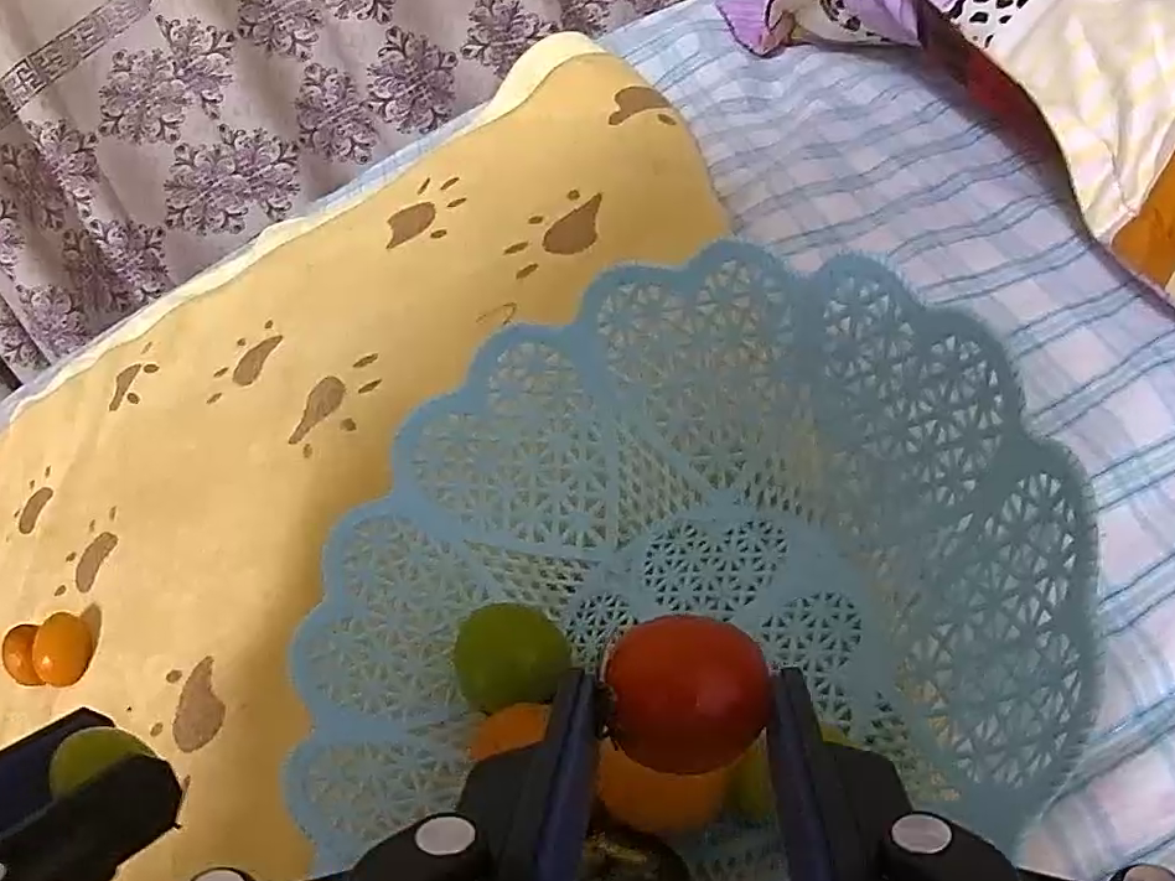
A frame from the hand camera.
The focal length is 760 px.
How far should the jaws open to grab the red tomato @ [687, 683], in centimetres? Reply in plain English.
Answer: The true width of the red tomato @ [687, 683] is 2.4 cm.
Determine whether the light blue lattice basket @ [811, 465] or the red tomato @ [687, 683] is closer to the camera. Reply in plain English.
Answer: Looking at the light blue lattice basket @ [811, 465] and the red tomato @ [687, 683], what sits nearer the lens is the red tomato.
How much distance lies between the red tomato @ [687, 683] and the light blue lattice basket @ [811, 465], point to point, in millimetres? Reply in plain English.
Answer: A straight line from the red tomato @ [687, 683] to the light blue lattice basket @ [811, 465] would be 113 mm long.
